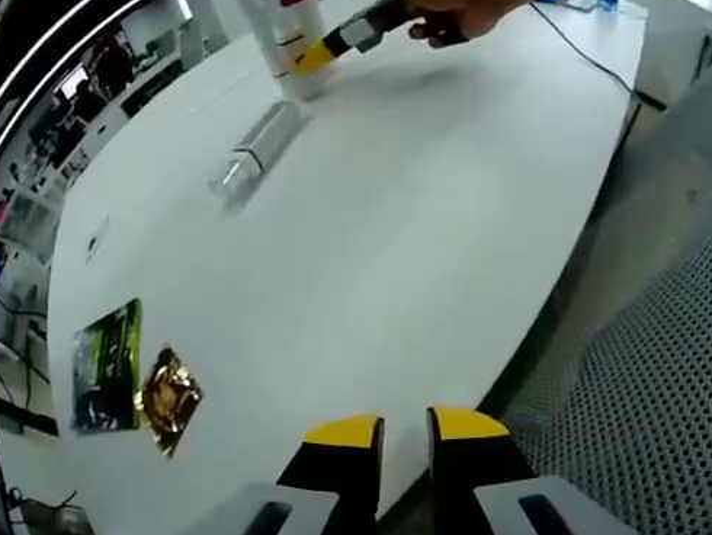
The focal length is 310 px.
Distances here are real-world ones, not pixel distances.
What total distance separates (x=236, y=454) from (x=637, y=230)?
29.6 cm

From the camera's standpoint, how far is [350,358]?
16.2 cm

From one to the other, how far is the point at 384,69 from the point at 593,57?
1.057 feet

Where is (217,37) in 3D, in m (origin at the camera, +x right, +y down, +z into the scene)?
(-1.336, -2.000, 1.966)

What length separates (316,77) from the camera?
325 mm

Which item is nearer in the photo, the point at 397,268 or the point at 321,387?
the point at 321,387

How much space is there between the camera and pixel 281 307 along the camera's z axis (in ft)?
0.63

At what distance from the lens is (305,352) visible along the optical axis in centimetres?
17.1

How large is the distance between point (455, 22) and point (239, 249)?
296 mm

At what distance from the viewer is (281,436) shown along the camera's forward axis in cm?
14.9

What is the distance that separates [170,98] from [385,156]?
76.5 cm

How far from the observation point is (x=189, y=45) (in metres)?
1.44

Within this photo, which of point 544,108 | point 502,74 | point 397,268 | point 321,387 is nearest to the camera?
point 321,387

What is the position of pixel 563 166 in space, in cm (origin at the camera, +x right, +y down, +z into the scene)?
(15.4, -7.8, 18.6)

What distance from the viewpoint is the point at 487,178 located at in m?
0.20

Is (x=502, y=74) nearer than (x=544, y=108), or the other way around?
(x=544, y=108)

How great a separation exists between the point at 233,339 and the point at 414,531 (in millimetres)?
156

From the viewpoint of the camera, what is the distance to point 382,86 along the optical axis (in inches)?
12.00

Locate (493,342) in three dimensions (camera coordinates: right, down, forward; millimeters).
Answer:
(69, 39, 144)

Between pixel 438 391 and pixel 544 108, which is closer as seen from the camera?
pixel 438 391

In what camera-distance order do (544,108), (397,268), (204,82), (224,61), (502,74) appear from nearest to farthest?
(397,268), (544,108), (502,74), (204,82), (224,61)

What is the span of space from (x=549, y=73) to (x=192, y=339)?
0.45 metres

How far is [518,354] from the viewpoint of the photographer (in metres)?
0.14
